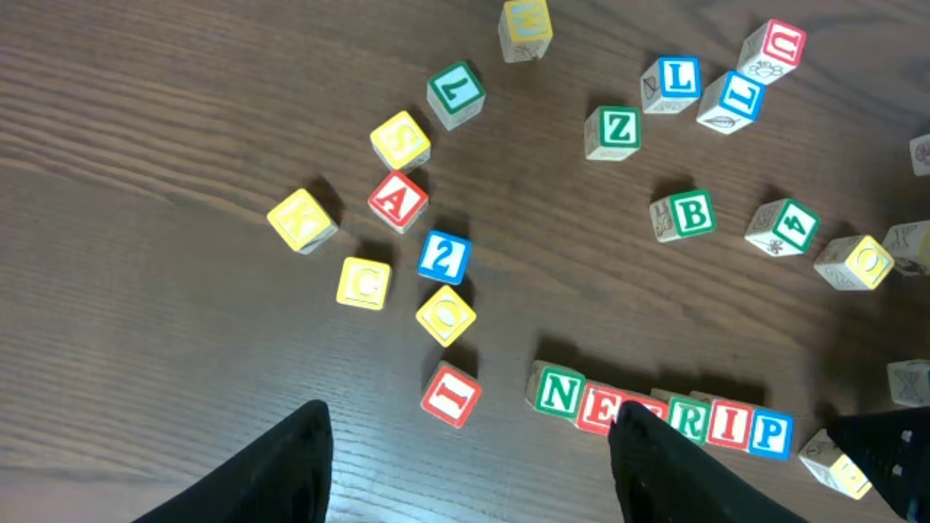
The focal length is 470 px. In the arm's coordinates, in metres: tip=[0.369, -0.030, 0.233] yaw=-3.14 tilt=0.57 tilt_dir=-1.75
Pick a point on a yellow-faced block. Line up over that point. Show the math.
Yellow-faced block: at (446, 314)
Where the gripper would land: (426, 344)
Gap right in the picture ≈ 0.011 m
Gap up in the picture ≈ 0.021 m
Picture right, in the arm's axes = (cos(yaw), sin(yaw)) = (cos(-3.14), sin(-3.14)) = (-1.000, -0.002)
Picture up, in the arm's axes = (-sin(yaw), cos(yaw)) = (0.002, -1.000)
Move = gap right * picture right + gap up * picture up = 0.011 * (-1.000, -0.002) + 0.021 * (0.002, -1.000) = (-0.011, -0.021) m
Target = tip + move = (0.369, -0.030) + (-0.011, -0.021) = (0.358, -0.051) m
Length of the move = sqrt((-0.011)^2 + (-0.021)^2) = 0.024 m
Already lined up (within 0.02 m)? 0.024 >= 0.02, so no
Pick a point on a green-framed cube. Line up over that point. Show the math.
Green-framed cube: at (615, 122)
Where the gripper would land: (426, 344)
Gap right in the picture ≈ 0.126 m
Gap up in the picture ≈ 0.155 m
Picture right, in the arm's axes = (cos(yaw), sin(yaw)) = (cos(-3.14), sin(-3.14)) = (-1.000, -0.002)
Picture up, in the arm's axes = (-sin(yaw), cos(yaw)) = (0.002, -1.000)
Move = gap right * picture right + gap up * picture up = 0.126 * (-1.000, -0.002) + 0.155 * (0.002, -1.000) = (-0.126, -0.155) m
Target = tip + move = (0.369, -0.030) + (-0.126, -0.155) = (0.243, -0.185) m
Length of the move = sqrt((-0.126)^2 + (-0.155)^2) = 0.200 m
Already lined up (within 0.02 m)? 0.200 >= 0.02, so no
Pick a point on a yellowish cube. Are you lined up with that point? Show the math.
Yellowish cube: at (305, 225)
Where the gripper would land: (426, 344)
Gap right in the picture ≈ -0.080 m
Gap up in the picture ≈ 0.076 m
Picture right, in the arm's axes = (cos(yaw), sin(yaw)) = (cos(-3.14), sin(-3.14)) = (-1.000, -0.002)
Picture up, in the arm's axes = (-sin(yaw), cos(yaw)) = (0.002, -1.000)
Move = gap right * picture right + gap up * picture up = -0.080 * (-1.000, -0.002) + 0.076 * (0.002, -1.000) = (0.080, -0.076) m
Target = tip + move = (0.369, -0.030) + (0.080, -0.076) = (0.449, -0.106) m
Length of the move = sqrt(0.080^2 + (-0.076)^2) = 0.110 m
Lined up (within 0.02 m)? 0.110 >= 0.02, so no
